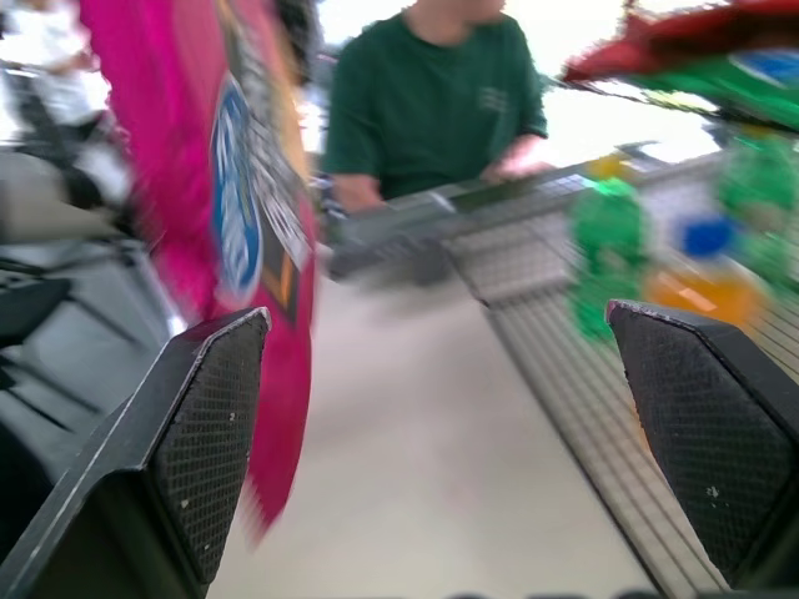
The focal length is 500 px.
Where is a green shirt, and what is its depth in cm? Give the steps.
Position in the image: (437, 101)
Edge pixels: (331, 105), (541, 110)
Apparent size = sqrt((541 - 331)**2 + (110 - 105)**2) = 210 px
Physical size ~ 40.0 cm
Depth = focal length * physical size / apparent size = 500 * 40.0 / 210 = 95.2 cm
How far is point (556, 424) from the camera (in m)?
0.354
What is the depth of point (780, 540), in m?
0.062
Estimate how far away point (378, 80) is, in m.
0.884
